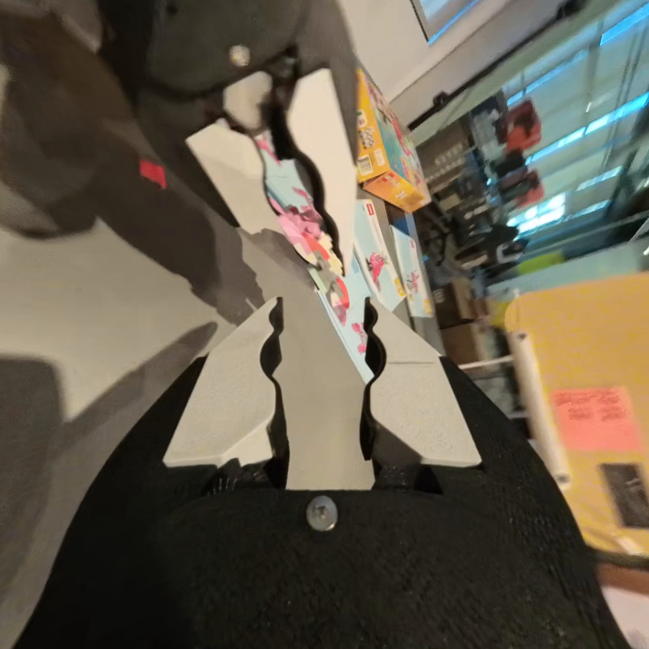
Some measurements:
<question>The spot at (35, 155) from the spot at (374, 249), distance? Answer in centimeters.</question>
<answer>41.0</answer>
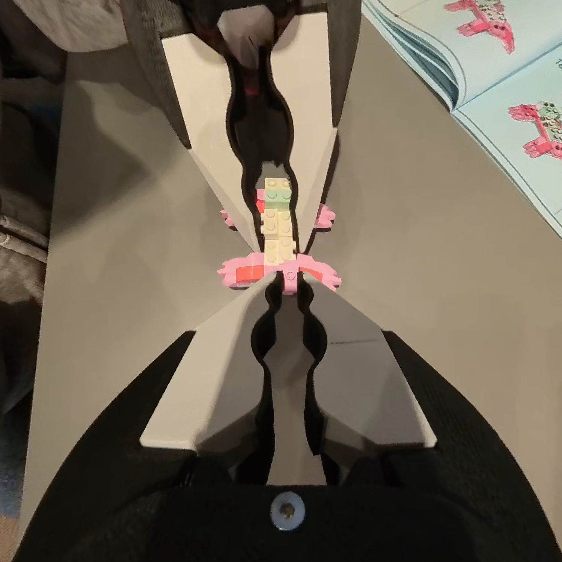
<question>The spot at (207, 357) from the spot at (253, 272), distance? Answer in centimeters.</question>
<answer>8.8</answer>
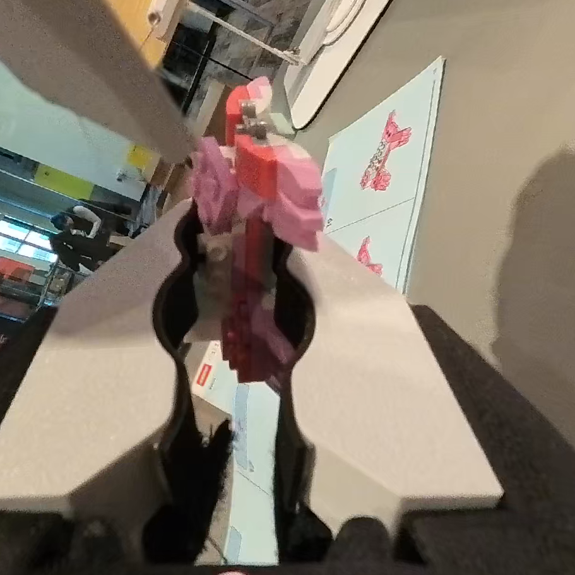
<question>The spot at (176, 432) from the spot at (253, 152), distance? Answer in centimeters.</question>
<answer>5.4</answer>
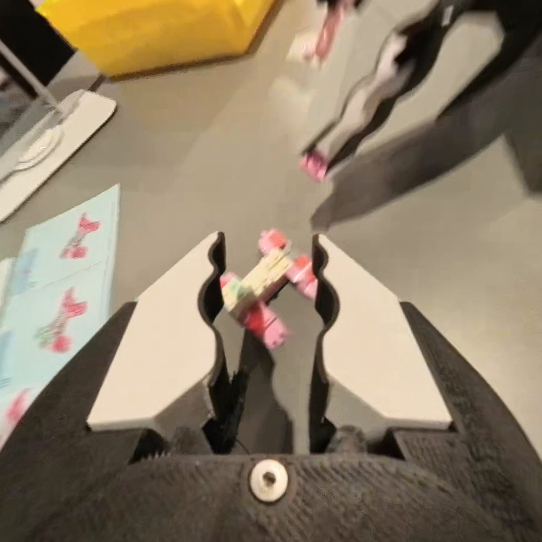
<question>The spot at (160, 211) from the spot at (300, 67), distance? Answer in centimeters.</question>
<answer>20.4</answer>
